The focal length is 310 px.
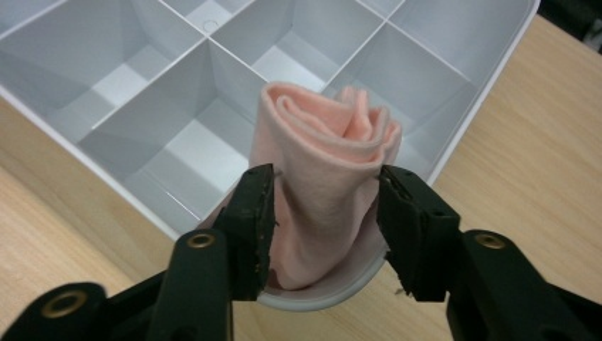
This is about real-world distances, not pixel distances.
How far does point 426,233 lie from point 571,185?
0.24 meters

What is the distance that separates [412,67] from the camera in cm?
18.7

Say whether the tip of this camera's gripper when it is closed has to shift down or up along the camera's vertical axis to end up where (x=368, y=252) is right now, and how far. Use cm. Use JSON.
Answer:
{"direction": "down", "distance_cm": 2.1}

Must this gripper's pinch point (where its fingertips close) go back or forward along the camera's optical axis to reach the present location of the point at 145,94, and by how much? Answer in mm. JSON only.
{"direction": "forward", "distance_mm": 33}

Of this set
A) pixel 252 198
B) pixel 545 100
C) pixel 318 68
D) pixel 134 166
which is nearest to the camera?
pixel 252 198

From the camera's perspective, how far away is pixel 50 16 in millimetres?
148

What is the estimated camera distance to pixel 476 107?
13.5 cm

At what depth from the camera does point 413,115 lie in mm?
213

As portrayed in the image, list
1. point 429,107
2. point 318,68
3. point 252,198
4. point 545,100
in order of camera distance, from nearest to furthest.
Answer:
1. point 252,198
2. point 429,107
3. point 318,68
4. point 545,100

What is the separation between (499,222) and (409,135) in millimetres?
84

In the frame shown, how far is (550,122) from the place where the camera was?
24.5 cm

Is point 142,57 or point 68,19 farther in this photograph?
point 142,57

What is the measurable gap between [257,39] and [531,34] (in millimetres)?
251

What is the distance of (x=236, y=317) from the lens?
0.539ft

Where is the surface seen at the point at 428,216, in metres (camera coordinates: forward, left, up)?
(0.066, -0.027, -0.010)

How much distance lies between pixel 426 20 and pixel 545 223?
0.17m

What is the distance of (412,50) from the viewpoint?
0.18 meters

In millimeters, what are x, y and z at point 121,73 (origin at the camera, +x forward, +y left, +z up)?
(199, 116, 63)

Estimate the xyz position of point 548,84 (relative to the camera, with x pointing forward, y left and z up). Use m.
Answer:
(0.258, -0.210, 0.072)

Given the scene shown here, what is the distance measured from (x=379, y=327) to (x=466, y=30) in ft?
0.67

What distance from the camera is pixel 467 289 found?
6.0 centimetres

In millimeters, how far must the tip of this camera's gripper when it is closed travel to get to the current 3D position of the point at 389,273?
102

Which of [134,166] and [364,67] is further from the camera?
[364,67]

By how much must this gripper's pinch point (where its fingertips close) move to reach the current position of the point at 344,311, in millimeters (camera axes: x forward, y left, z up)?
(61, -16, -73)

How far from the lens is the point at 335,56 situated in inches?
8.75

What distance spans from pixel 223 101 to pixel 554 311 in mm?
189

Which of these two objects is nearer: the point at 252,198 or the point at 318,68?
the point at 252,198
